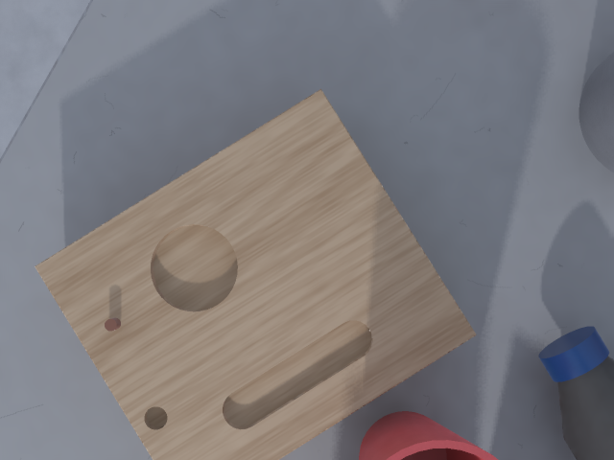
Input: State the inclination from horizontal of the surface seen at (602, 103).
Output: 87°.
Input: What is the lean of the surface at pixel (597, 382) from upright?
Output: 65°.
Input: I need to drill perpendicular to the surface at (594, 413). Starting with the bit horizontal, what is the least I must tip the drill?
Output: 52°.
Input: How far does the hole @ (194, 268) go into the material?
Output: 7 mm.
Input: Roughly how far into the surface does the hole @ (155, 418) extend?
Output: 6 mm.
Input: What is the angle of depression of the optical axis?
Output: 88°.
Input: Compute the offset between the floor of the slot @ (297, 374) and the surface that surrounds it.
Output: 6 mm.
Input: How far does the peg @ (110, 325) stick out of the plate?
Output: 8 mm.
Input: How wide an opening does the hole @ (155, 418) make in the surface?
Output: 10 mm.
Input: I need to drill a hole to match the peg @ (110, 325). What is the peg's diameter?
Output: 5 mm.
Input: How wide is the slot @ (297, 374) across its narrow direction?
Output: 18 mm.
